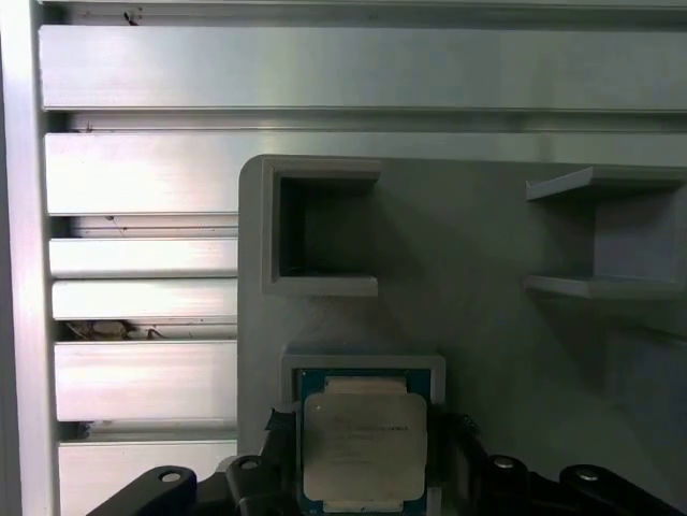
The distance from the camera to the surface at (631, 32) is 16.4 centimetres.
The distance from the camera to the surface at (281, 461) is 11.3 centimetres.
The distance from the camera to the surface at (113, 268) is 16.3 centimetres.
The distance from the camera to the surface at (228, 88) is 16.0 centimetres.
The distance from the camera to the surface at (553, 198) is 15.0 centimetres.
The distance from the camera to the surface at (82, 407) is 16.4 centimetres.
